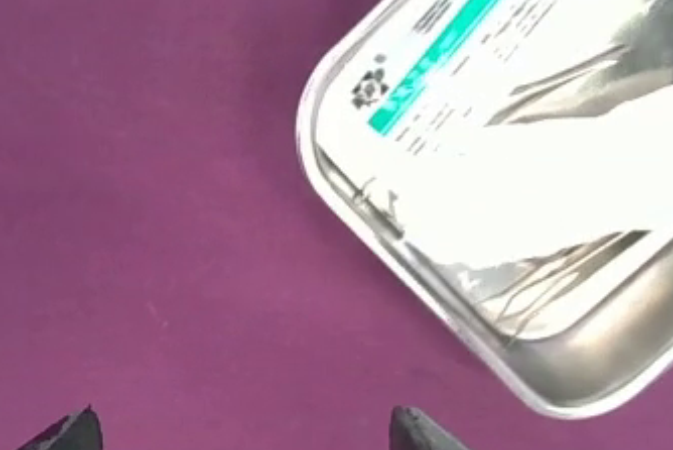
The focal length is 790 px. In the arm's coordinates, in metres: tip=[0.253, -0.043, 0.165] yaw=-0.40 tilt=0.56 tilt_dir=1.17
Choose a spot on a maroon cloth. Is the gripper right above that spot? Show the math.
Maroon cloth: pixel (55, 15)
Spot straight below the gripper: (262, 245)
Gap right in the picture ~ -0.071 m
Gap up in the picture ~ 0.081 m
Picture right, in the arm's axes = (cos(yaw), sin(yaw)) = (cos(-0.40), sin(-0.40)) = (0.921, -0.389)
Picture up, in the arm's axes = (-sin(yaw), cos(yaw)) = (0.389, 0.921)
Move = gap right * picture right + gap up * picture up = -0.071 * (0.921, -0.389) + 0.081 * (0.389, 0.921) = (-0.034, 0.102) m
Target = tip + move = (0.253, -0.043) + (-0.034, 0.102) = (0.219, 0.059) m
Length of the move = sqrt((-0.034)**2 + 0.102**2) = 0.108 m
Lined up (within 0.02 m)? 0.108 >= 0.02, so no
